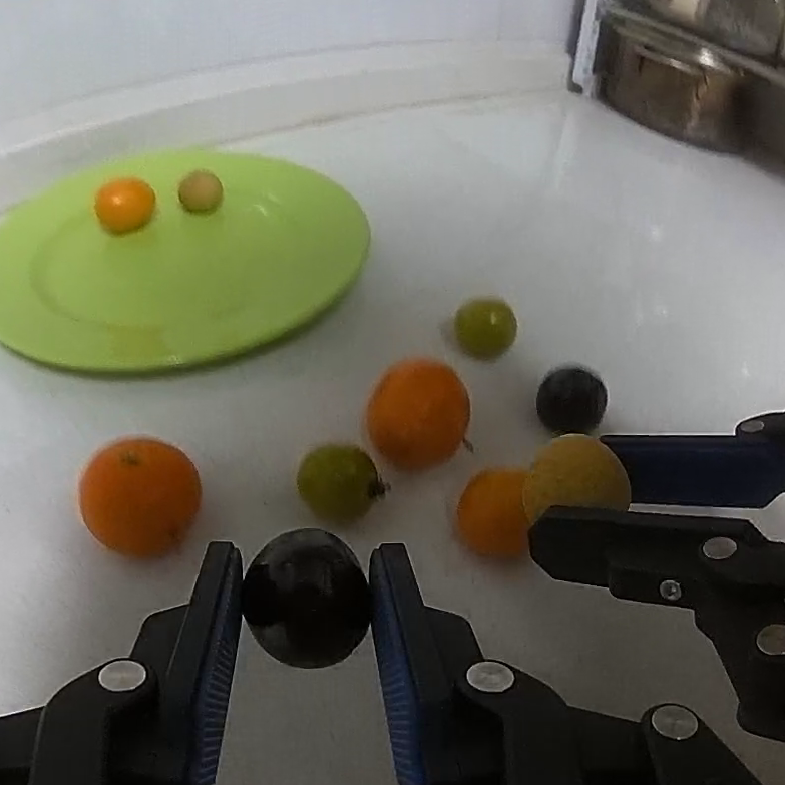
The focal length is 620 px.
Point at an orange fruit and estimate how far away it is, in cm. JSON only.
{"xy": [136, 486], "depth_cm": 18.8}
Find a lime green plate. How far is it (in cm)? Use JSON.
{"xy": [191, 287], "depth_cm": 30.8}
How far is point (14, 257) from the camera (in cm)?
31.4
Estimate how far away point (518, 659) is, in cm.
17.8
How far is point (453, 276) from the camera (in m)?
0.329
